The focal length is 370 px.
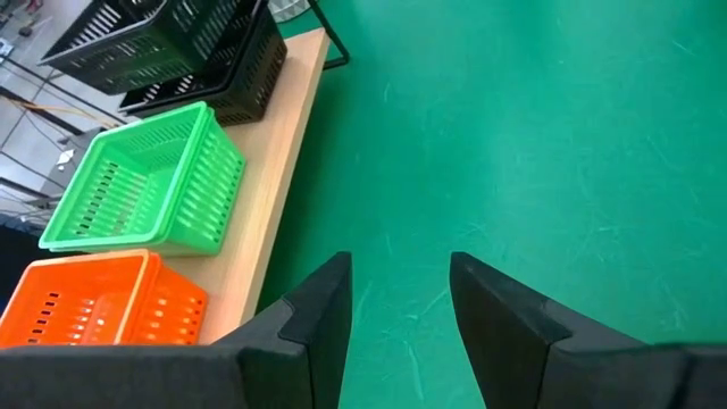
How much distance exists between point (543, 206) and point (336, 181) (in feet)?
0.562

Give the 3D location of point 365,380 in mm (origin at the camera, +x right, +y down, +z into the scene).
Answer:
(-1, 113, 241)

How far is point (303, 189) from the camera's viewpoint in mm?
347

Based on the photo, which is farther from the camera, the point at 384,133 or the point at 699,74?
the point at 384,133

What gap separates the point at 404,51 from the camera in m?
0.369

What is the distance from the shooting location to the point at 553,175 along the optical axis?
24.5cm

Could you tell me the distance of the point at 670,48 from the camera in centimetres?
24.8

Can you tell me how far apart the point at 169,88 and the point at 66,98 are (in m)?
3.688

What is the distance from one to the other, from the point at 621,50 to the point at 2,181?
328.6cm

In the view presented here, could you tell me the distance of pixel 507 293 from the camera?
2.99 inches

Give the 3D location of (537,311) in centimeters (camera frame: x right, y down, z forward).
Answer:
(3.2, 1.9, 6.8)

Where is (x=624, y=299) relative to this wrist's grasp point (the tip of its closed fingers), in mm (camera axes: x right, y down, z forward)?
(130, 31, 89)

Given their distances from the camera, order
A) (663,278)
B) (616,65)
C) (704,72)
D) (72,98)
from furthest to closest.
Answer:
(72,98)
(616,65)
(704,72)
(663,278)

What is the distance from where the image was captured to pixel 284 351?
0.052 m

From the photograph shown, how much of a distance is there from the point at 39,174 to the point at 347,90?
311.5cm

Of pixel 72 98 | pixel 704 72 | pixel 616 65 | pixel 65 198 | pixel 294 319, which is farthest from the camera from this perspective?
pixel 72 98

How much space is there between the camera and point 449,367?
0.222 m

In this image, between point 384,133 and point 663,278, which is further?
point 384,133

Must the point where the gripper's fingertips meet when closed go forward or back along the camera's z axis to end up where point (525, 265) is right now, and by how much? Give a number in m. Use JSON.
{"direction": "forward", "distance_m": 0.119}

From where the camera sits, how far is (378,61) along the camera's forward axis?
0.380m

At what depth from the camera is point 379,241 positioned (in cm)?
28.4

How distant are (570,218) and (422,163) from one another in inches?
4.59

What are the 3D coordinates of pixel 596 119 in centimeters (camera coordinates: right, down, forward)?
(15.7, -6.0, 24.9)

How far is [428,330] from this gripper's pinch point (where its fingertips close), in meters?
0.144

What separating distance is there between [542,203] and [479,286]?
0.601 ft

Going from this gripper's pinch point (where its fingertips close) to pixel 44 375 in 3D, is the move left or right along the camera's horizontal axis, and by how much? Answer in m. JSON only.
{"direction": "left", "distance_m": 0.042}

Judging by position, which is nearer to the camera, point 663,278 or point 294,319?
point 294,319
